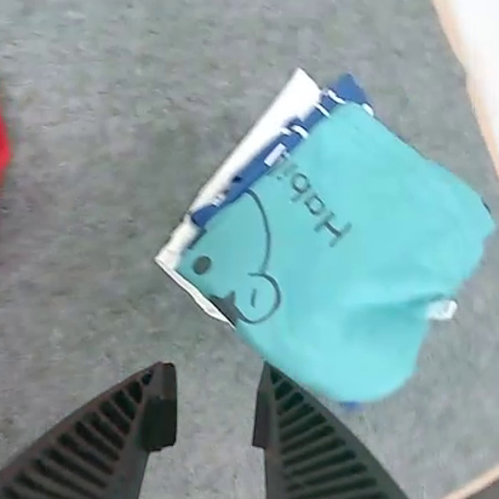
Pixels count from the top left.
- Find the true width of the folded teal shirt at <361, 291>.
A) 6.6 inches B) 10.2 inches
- A)
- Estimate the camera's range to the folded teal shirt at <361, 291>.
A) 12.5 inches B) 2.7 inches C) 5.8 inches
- A)
